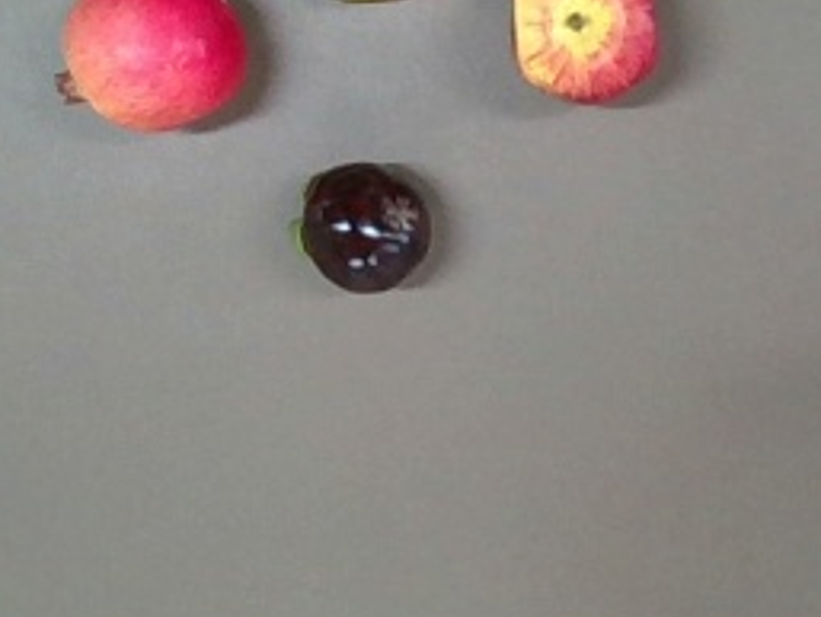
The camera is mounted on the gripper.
- From what you can see, is the small dark round fruit @ column 365, row 228 too wide to fit between fingers opened to 8.6 cm?
- No
- Identify the direction, left or right, in which the apple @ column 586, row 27 must move to be horizontally centred in the picture.
- Left
- What displacement of the apple @ column 586, row 27, in camera-frame left/right, up/down and forward/back, would make it coincide with the small dark round fruit @ column 365, row 228?
- 10.0 cm left, 8.5 cm down, 3.3 cm forward
